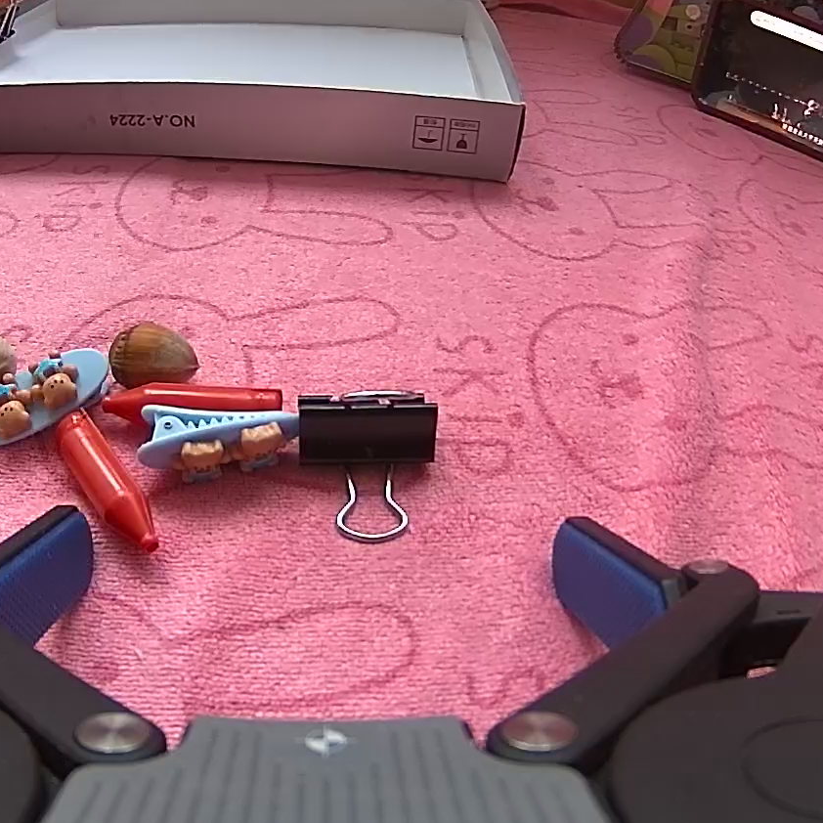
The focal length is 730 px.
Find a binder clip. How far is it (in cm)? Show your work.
Pixel: (350, 428)
Opposite edges: (368, 391), (368, 542)
Size in the image = 542 - 391 = 151 px
Real size: about 3.6 cm
Distance = focal length * real size / size in the image = 730 * 3.6 / 151 = 17.4 cm
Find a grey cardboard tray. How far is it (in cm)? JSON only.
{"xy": [437, 107], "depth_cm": 27.6}
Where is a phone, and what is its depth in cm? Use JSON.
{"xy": [779, 75], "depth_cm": 36.0}
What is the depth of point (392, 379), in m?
0.203
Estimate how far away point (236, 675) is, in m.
0.134
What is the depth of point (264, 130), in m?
0.288
